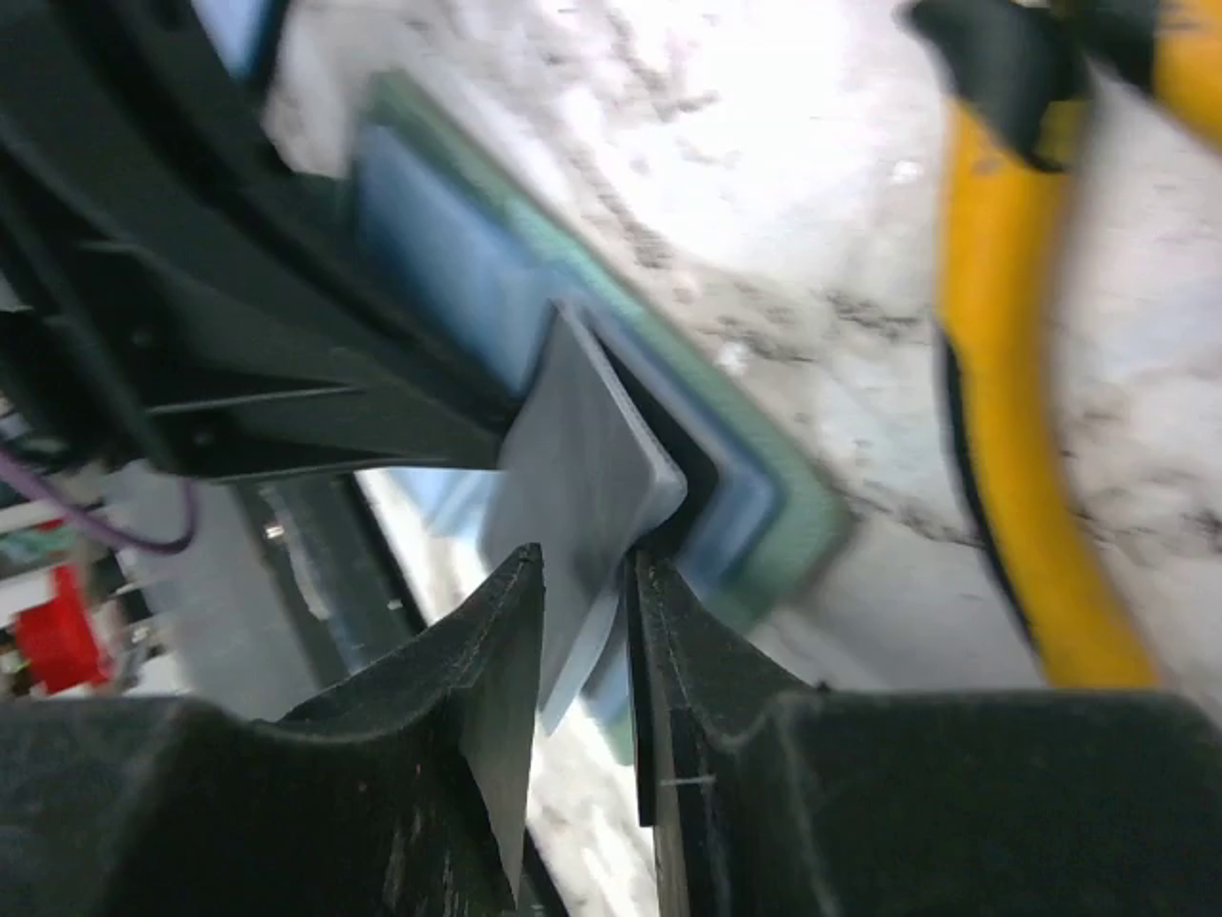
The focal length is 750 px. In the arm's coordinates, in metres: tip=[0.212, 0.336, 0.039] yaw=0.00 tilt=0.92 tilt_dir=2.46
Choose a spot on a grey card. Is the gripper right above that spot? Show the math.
Grey card: pixel (573, 459)
Going straight down, the gripper lands at: (618, 548)
Offset right in the picture: about -0.017 m
Offset up in the picture: about 0.014 m
Picture right, in the arm's axes = (cos(yaw), sin(yaw)) = (cos(0.00), sin(0.00)) = (1.000, 0.000)
Picture up, in the arm's axes = (-sin(yaw), cos(yaw)) = (0.000, 1.000)
Move = offset right * picture right + offset up * picture up = -0.017 * (1.000, 0.000) + 0.014 * (0.000, 1.000) = (-0.017, 0.014) m
Goal = tip + move = (0.212, 0.336) + (-0.017, 0.014) = (0.195, 0.350) m
Length of the move = sqrt((-0.017)^2 + 0.014^2) = 0.022 m
Lined up (within 0.02 m)? 0.022 >= 0.02, so no
